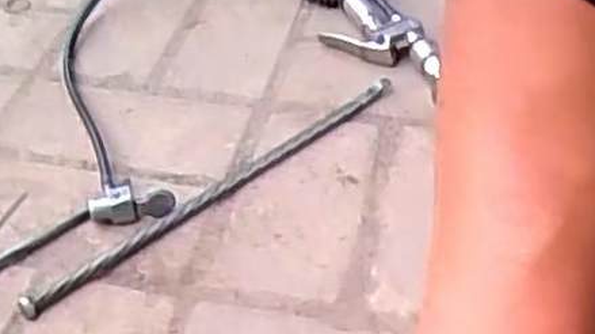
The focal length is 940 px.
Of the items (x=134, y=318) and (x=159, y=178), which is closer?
(x=134, y=318)

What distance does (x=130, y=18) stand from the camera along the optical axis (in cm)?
86.4

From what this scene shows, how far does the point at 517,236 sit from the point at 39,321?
389mm

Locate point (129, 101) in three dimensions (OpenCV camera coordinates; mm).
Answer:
(-136, -53, 759)

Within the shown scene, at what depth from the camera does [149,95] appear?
768mm

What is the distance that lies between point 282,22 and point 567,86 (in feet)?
1.918

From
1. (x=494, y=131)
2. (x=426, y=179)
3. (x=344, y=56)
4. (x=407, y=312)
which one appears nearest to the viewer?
(x=494, y=131)

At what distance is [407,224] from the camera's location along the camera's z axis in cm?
63.7

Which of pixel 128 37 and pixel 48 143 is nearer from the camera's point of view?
pixel 48 143

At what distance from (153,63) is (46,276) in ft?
0.845

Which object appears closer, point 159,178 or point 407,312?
point 407,312

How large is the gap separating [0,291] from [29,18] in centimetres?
32.7

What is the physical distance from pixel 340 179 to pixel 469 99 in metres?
0.393

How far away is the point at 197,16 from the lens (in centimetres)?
84.9

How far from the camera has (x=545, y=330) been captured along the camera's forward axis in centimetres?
26.9

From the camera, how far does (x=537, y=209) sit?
0.277 meters

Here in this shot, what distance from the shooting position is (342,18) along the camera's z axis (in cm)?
84.0

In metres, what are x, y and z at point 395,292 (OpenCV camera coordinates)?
(0.061, 0.078, 0.596)

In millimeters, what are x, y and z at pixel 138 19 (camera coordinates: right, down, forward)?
(-147, -136, 868)

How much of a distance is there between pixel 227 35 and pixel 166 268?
0.904 ft

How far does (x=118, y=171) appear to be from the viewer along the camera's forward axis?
691 mm

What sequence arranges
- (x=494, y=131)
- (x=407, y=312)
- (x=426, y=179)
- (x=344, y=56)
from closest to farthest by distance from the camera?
(x=494, y=131)
(x=407, y=312)
(x=426, y=179)
(x=344, y=56)

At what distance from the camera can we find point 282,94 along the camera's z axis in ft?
2.552
